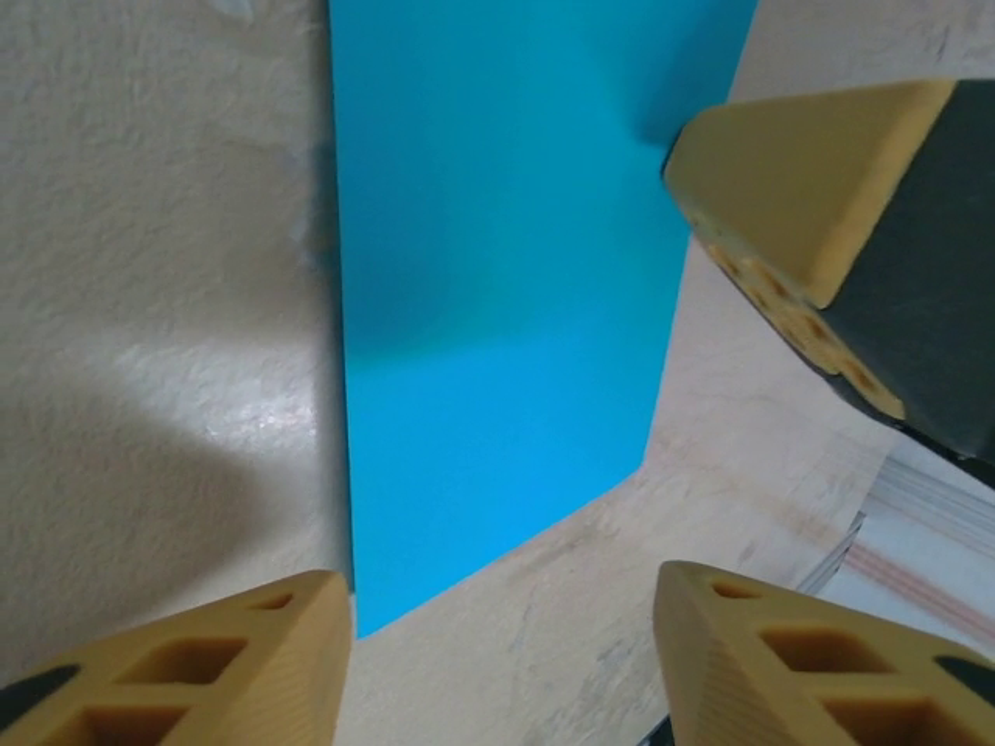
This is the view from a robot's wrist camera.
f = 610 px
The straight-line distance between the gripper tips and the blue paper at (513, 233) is 6.0 centimeters.
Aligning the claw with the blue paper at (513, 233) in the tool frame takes 0.3 centimeters to the right and 4.6 centimeters up.
